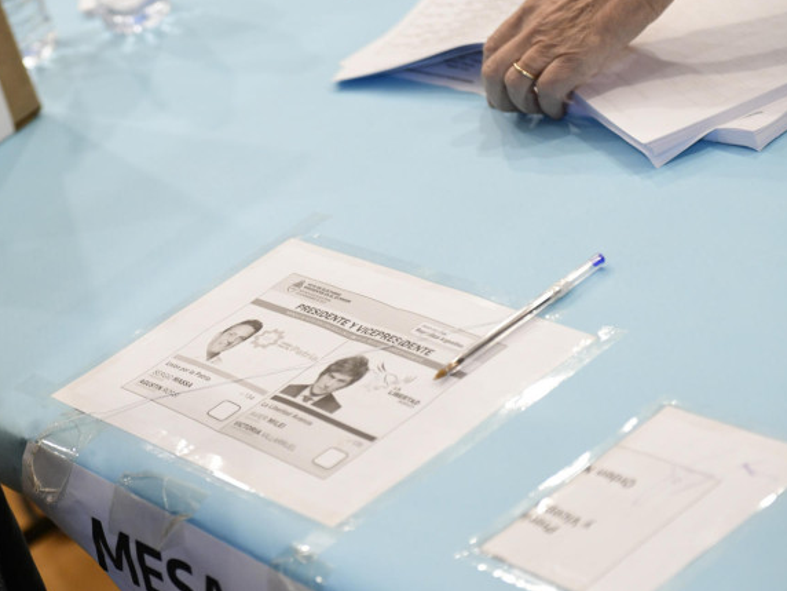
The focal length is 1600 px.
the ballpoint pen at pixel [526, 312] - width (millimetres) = 7
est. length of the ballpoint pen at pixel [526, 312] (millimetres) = 129
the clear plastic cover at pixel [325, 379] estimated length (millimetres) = 344
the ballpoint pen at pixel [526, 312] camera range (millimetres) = 981
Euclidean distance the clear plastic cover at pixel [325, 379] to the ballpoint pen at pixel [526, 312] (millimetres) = 130
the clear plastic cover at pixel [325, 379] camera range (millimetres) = 978
